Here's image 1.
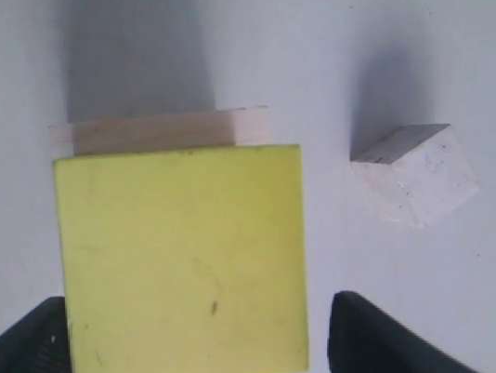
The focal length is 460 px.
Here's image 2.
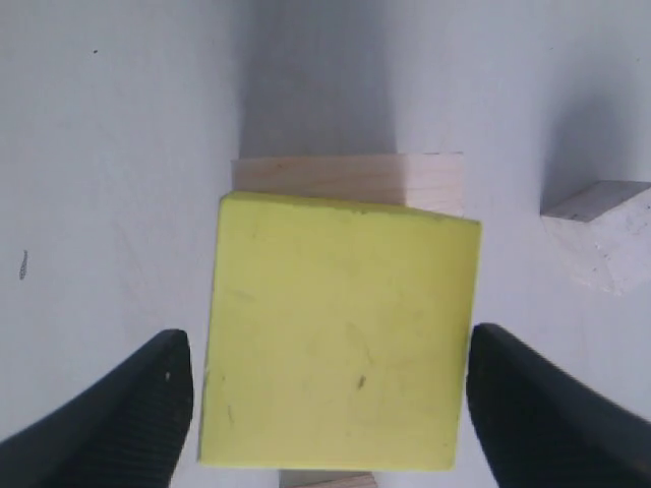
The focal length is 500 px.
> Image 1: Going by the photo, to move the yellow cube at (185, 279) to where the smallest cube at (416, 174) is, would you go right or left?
Right
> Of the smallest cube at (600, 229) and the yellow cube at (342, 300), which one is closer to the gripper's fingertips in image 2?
The yellow cube
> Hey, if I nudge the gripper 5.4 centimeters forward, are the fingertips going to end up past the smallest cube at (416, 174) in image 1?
No
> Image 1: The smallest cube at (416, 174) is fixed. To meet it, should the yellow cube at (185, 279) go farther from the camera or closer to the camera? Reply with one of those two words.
Farther
